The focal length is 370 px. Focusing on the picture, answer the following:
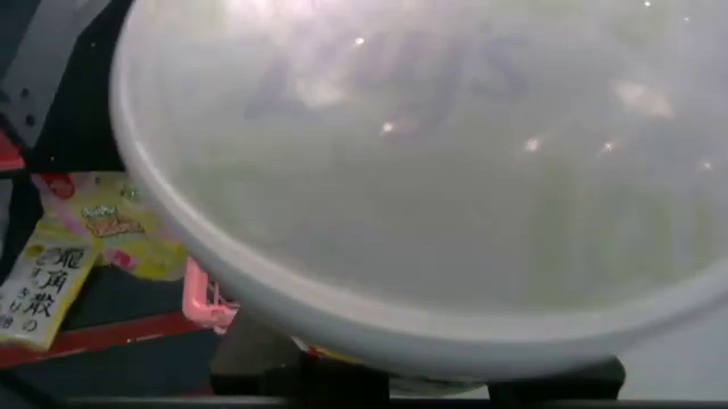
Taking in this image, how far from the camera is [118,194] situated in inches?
18.57

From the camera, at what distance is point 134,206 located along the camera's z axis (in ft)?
1.56

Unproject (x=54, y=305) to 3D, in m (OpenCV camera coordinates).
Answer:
(-0.458, 0.148, 0.555)

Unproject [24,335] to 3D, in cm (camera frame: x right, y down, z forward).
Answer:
(-48.3, 18.6, 53.6)

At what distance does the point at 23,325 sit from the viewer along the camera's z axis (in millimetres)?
543

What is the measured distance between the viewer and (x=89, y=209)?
1.590 ft

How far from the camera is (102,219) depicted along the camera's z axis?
0.49 m

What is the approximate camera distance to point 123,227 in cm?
50.1

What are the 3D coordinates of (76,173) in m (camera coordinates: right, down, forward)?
(-0.360, -0.041, 0.470)

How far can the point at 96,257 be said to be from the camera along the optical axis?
59.6 centimetres

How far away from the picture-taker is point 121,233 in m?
0.51

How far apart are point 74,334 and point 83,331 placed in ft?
0.04

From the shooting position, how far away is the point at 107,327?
565 millimetres
